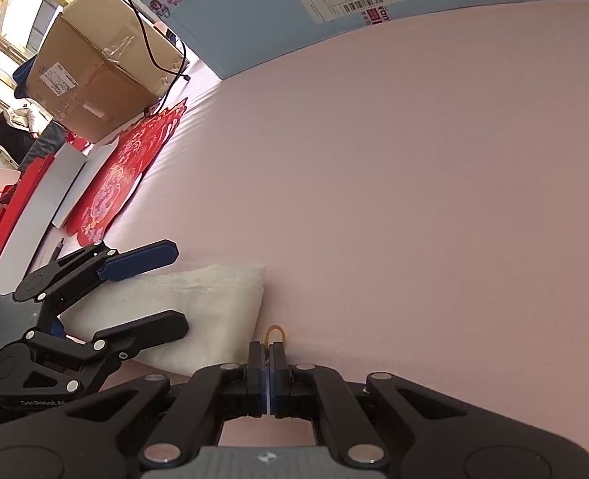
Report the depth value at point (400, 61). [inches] The z-distance from the camera to point (400, 61) is 9.7 in.
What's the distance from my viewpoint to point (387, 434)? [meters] Along the camera's viewing axis, point (387, 434) is 0.069 m out.
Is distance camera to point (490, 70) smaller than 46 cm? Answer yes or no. yes
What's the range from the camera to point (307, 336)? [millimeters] Measured from the camera, point (307, 336) is 167 mm away.
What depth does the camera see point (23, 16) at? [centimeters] The z-distance from the camera to point (23, 16) is 249.5 cm.
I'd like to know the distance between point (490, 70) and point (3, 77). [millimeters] Going straight from point (490, 70) to point (3, 77) covers 5056 mm.
